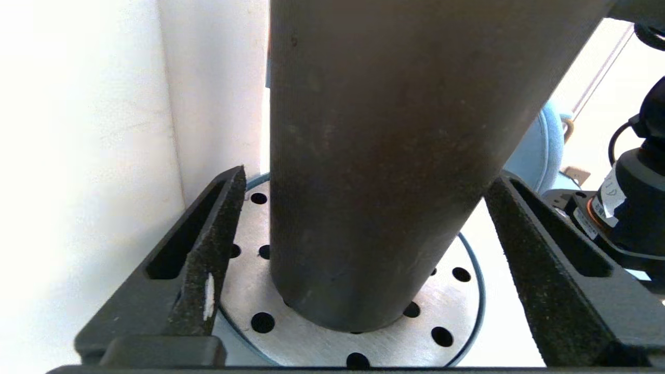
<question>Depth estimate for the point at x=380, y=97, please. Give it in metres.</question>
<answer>The point at x=380, y=97 has a depth from the camera of 0.069 metres.</answer>
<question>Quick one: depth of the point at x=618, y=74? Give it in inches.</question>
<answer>The estimated depth of the point at x=618, y=74 from the camera is 46.7 inches.</answer>
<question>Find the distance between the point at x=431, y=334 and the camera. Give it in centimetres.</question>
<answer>The point at x=431, y=334 has a depth from the camera of 13.6 centimetres.</answer>
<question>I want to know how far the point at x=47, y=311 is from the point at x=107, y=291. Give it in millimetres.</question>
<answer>The distance of the point at x=47, y=311 from the point at x=107, y=291 is about 14 millimetres.</answer>
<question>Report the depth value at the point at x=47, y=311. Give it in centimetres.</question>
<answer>The depth of the point at x=47, y=311 is 9.0 centimetres.</answer>
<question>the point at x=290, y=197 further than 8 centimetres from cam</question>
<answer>yep</answer>
